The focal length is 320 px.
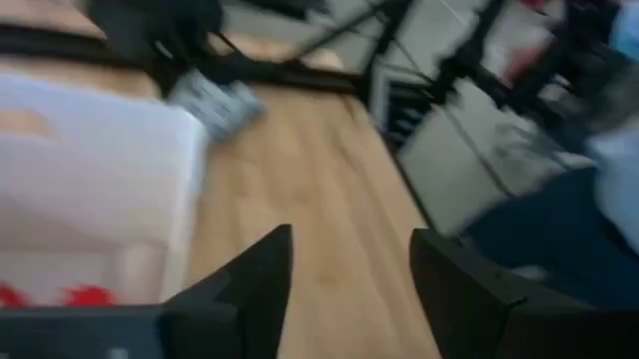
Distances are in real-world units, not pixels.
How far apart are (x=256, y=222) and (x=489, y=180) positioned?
240.5 cm

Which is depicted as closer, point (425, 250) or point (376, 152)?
point (425, 250)

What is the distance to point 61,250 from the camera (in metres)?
0.350

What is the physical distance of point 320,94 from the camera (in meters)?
0.718

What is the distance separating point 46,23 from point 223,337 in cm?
75.6

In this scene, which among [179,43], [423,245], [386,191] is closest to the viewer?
[423,245]

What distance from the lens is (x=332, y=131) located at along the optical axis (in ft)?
2.137

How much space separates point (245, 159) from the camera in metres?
0.527

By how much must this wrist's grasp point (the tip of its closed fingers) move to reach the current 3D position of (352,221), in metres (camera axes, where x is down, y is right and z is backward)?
(0.043, 0.039, -0.413)

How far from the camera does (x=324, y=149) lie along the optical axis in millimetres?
610

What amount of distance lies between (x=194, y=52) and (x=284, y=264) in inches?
13.55

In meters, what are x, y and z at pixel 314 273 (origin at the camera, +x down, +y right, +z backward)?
(0.124, -0.011, -0.442)

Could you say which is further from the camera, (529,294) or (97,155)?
(97,155)

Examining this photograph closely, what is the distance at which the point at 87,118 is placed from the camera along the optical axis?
259 mm

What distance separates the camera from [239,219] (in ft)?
1.493

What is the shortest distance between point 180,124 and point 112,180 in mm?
101

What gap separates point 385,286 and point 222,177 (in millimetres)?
292

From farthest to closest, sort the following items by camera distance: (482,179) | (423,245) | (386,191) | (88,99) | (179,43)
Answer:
1. (482,179)
2. (386,191)
3. (179,43)
4. (88,99)
5. (423,245)

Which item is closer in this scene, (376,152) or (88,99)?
(88,99)

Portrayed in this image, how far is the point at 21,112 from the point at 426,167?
7.437ft

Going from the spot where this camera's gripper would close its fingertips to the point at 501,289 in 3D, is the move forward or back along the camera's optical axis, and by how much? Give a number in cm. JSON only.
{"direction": "back", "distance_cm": 4.6}

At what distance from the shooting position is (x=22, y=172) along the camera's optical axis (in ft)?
0.942

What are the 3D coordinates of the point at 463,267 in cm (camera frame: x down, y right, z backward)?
(1.9, 3.3, -7.4)

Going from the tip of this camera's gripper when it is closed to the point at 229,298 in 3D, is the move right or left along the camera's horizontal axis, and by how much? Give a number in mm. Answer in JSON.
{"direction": "left", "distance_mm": 27}

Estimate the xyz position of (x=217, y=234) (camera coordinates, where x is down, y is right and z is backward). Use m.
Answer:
(0.069, -0.140, -0.430)

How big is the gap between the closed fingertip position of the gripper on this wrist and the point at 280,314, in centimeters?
3.5

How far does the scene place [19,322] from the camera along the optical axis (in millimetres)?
35
